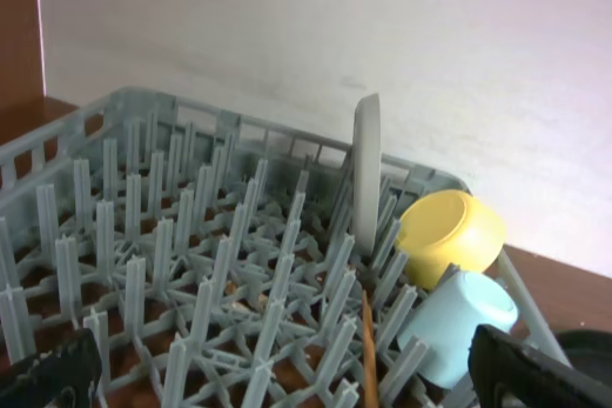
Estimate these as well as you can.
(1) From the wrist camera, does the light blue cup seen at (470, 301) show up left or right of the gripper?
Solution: Right
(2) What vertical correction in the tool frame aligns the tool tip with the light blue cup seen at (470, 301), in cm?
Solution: Down 12.5 centimetres
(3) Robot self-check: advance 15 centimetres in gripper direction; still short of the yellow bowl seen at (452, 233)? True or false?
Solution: True
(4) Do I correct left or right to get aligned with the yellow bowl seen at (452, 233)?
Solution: Right
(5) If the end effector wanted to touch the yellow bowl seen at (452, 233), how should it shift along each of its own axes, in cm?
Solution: Right 16.7 centimetres, then down 11.6 centimetres, then forward 26.7 centimetres
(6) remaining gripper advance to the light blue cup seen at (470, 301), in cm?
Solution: 17.1 centimetres
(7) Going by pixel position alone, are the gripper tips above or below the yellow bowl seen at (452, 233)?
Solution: Below
